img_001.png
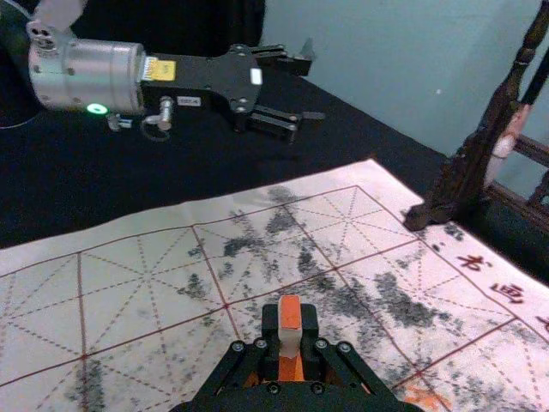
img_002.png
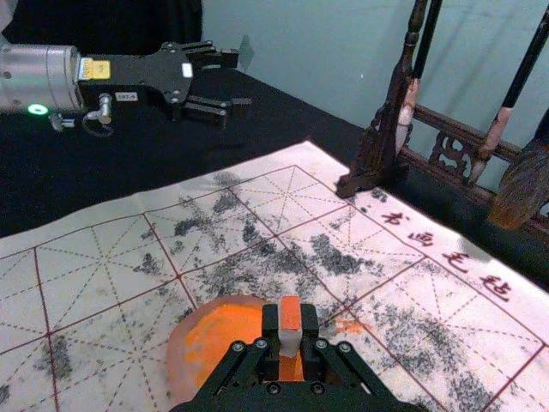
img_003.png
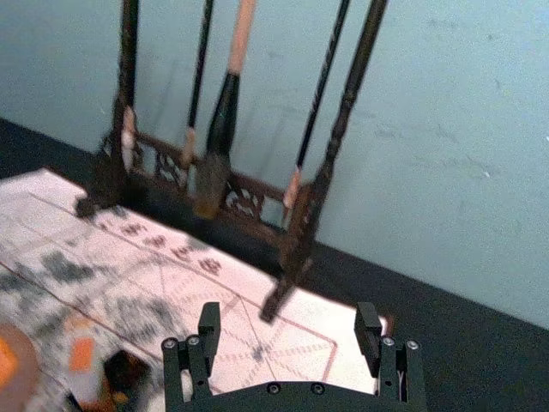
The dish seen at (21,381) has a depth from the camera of 0.202m.
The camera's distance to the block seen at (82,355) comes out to 0.156m.
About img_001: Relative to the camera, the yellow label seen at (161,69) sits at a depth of 0.268m.
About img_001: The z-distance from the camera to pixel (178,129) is 0.488m.
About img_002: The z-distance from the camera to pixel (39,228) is 0.326m.
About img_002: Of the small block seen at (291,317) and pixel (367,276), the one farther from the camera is pixel (367,276).
